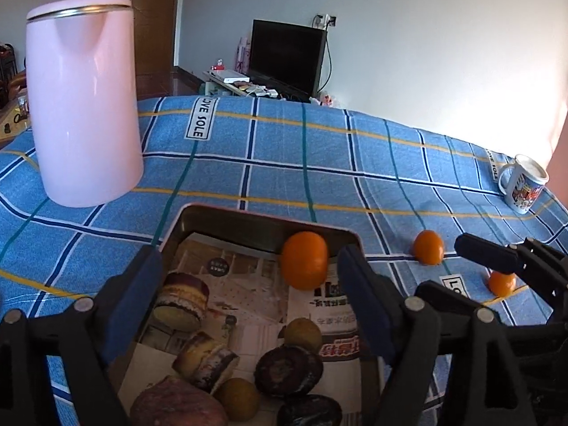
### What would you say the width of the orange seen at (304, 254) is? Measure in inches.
1.5 inches

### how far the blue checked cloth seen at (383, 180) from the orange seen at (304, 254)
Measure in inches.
9.8 inches

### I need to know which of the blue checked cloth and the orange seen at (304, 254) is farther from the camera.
The blue checked cloth

